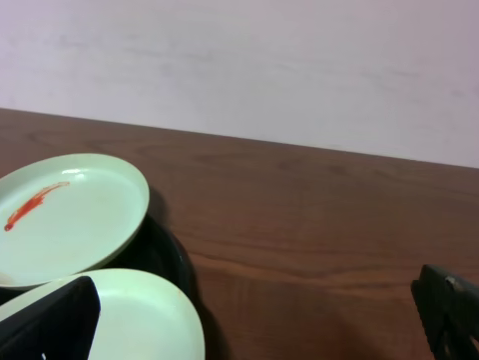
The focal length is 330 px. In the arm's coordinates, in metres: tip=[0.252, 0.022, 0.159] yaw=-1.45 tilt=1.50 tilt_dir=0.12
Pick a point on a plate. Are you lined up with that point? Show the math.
Plate: at (49, 223)
Where the gripper would land if it went straight down: below the image
Error right in the image: about -0.201 m
Error up in the image: about 0.207 m
Image right, in the arm's axes = (cos(yaw), sin(yaw)) = (cos(-1.45), sin(-1.45)) = (0.121, -0.993)
Image up, in the arm's axes = (-sin(yaw), cos(yaw)) = (0.993, 0.121)
Move = error right * image right + error up * image up = -0.201 * (0.121, -0.993) + 0.207 * (0.993, 0.121) = (0.181, 0.225) m
Target = tip + move = (0.252, 0.022) + (0.181, 0.225) = (0.433, 0.247) m
Distance to move = sqrt(0.181^2 + 0.225^2) = 0.289 m
Lined up (within 0.02 m)? 0.289 >= 0.02, so no
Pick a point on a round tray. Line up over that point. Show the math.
Round tray: at (154, 254)
Where the gripper would land if it went straight down: below the image
Error right in the image: about -0.083 m
Error up in the image: about 0.178 m
Image right, in the arm's axes = (cos(yaw), sin(yaw)) = (cos(-1.45), sin(-1.45)) = (0.121, -0.993)
Image up, in the arm's axes = (-sin(yaw), cos(yaw)) = (0.993, 0.121)
Move = error right * image right + error up * image up = -0.083 * (0.121, -0.993) + 0.178 * (0.993, 0.121) = (0.167, 0.104) m
Target = tip + move = (0.252, 0.022) + (0.167, 0.104) = (0.419, 0.126) m
Distance to move = sqrt(0.167^2 + 0.104^2) = 0.197 m
Already lined up (within 0.02 m)? 0.197 >= 0.02, so no
